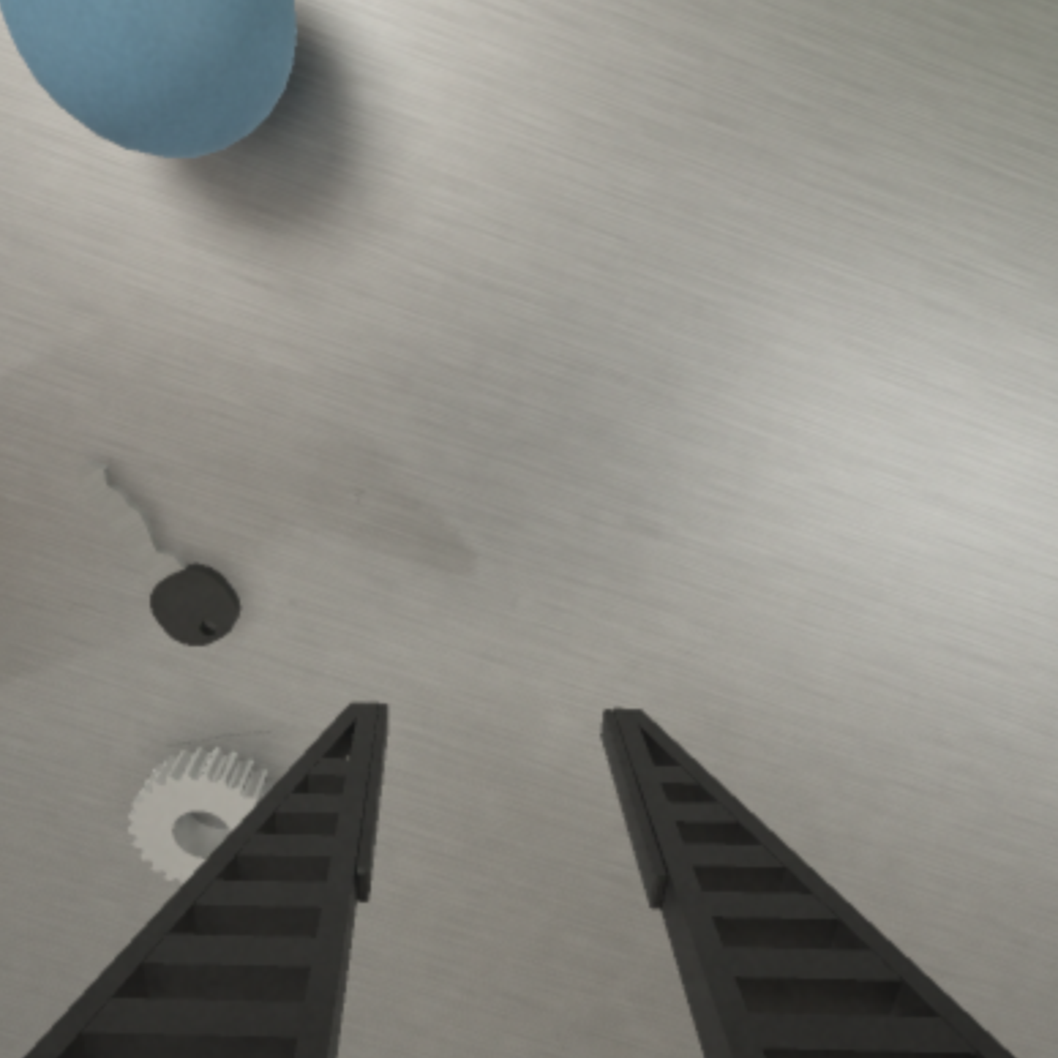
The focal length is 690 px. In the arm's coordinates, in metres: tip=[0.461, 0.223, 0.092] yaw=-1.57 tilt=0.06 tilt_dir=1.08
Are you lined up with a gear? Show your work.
Gear: at (186, 792)
Going straight down, the gripper lands at: (492, 609)
Error right in the image ≈ -0.069 m
Error up in the image ≈ -0.047 m
Image right, in the arm's axes = (cos(yaw), sin(yaw)) = (cos(-1.57), sin(-1.57)) = (0.001, -1.000)
Image up, in the arm's axes = (-sin(yaw), cos(yaw)) = (1.000, 0.001)
Move = error right * image right + error up * image up = -0.069 * (0.001, -1.000) + (-0.047) * (1.000, 0.001) = (-0.047, 0.069) m
Goal = tip + move = (0.461, 0.223) + (-0.047, 0.069) = (0.414, 0.292) m
Distance to move = sqrt((-0.047)^2 + 0.069^2) = 0.083 m
Lined up (within 0.02 m)? 0.083 >= 0.02, so no
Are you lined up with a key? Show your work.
Key: at (173, 579)
Going straight down, the gripper lands at: (492, 609)
Error right in the image ≈ -0.069 m
Error up in the image ≈ 0.005 m
Image right, in the arm's axes = (cos(yaw), sin(yaw)) = (cos(-1.57), sin(-1.57)) = (0.001, -1.000)
Image up, in the arm's axes = (-sin(yaw), cos(yaw)) = (1.000, 0.001)
Move = error right * image right + error up * image up = -0.069 * (0.001, -1.000) + 0.005 * (1.000, 0.001) = (0.005, 0.069) m
Goal = tip + move = (0.461, 0.223) + (0.005, 0.069) = (0.466, 0.292) m
Distance to move = sqrt(0.005^2 + 0.069^2) = 0.069 m
Lined up (within 0.02 m)? 0.069 >= 0.02, so no
